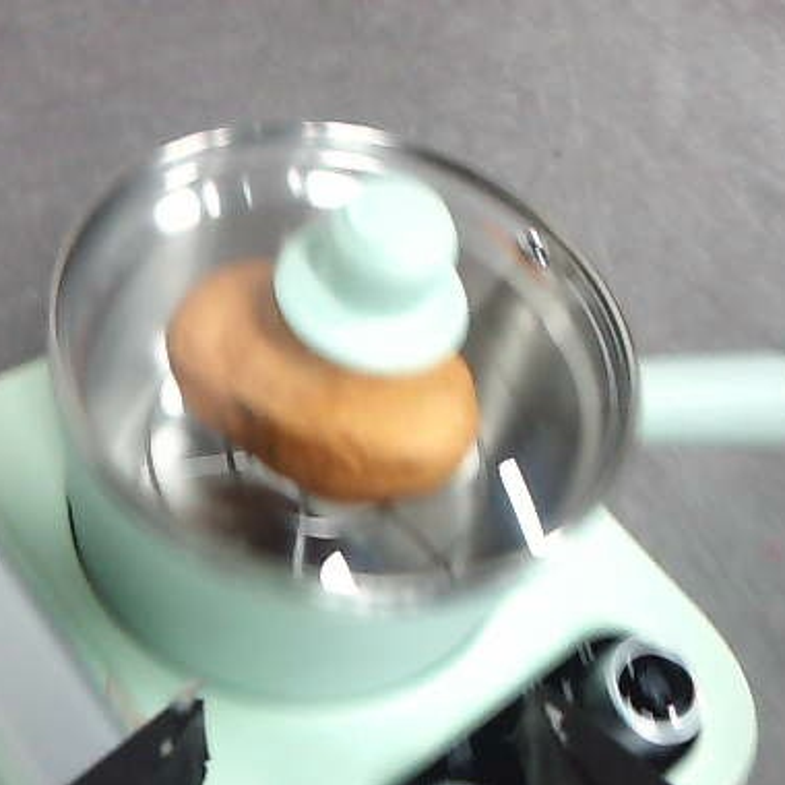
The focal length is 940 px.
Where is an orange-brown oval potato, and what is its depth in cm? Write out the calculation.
Pixel: (354, 434)
Endpoints: (174, 318), (458, 462)
Size in pixels = √((458 − 174)² + (462 − 318)²) = 318 px
True size ≈ 8.8 cm
Distance from the camera = focal length × true size / size in pixels = 940 × 8.8 / 318 = 26.0 cm
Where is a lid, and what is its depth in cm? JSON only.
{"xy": [234, 195], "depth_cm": 28.2}
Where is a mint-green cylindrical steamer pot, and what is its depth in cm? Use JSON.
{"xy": [257, 587], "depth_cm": 21.7}
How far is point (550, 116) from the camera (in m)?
0.55
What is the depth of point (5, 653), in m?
0.21
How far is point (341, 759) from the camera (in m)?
0.28
